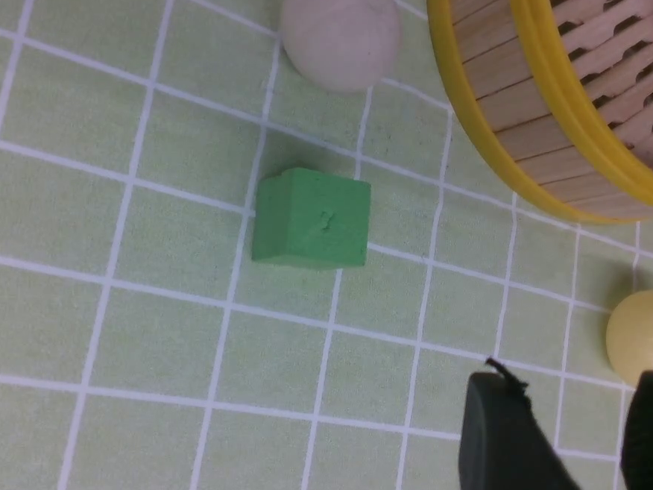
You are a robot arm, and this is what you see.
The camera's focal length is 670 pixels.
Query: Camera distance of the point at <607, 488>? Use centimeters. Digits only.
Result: 37.9
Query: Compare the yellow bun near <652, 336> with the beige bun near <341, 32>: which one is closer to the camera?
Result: beige bun
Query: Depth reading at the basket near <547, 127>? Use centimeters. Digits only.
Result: 29.9
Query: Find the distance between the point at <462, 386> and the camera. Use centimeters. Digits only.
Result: 33.4
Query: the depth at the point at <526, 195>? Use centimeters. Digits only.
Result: 34.9
